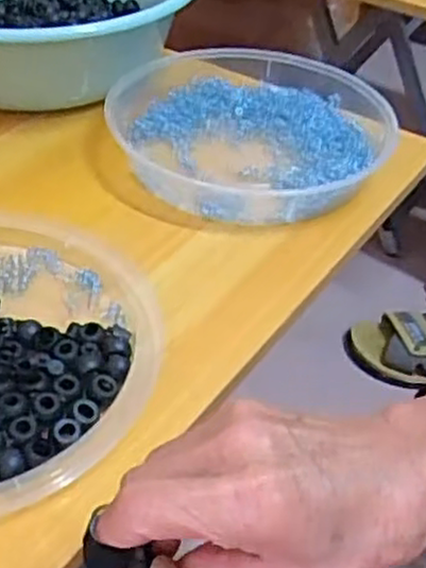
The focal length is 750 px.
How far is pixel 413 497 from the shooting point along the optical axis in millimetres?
276

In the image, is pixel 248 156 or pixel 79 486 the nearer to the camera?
pixel 79 486

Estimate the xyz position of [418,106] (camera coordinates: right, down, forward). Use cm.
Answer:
(43.3, -37.7, 162.3)

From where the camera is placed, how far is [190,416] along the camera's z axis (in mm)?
414

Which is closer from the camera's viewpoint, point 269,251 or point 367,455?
point 367,455

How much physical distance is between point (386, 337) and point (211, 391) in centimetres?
74.8

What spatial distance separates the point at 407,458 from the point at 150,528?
0.098 metres

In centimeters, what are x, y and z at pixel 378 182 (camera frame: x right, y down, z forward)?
(12.3, -7.7, 57.3)

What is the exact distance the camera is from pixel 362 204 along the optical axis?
56.4cm

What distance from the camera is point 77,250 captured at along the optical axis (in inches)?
19.91

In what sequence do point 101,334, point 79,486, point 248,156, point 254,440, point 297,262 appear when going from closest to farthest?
point 254,440 < point 79,486 < point 101,334 < point 297,262 < point 248,156

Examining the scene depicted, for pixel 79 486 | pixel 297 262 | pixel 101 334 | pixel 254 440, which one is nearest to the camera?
pixel 254 440

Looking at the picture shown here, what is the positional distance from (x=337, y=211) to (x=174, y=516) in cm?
35.3

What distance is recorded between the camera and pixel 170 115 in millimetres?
636

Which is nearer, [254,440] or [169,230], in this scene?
[254,440]

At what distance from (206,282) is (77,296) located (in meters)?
0.087

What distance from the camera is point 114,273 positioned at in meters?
0.494

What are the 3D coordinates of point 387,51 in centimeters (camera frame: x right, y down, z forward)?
(35.4, -47.6, 155.2)

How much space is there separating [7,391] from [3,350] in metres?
0.028

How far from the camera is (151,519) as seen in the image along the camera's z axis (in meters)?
0.249

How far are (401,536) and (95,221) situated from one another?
33.3 centimetres

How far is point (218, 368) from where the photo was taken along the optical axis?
1.456 ft

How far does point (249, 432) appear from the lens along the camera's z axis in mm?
266
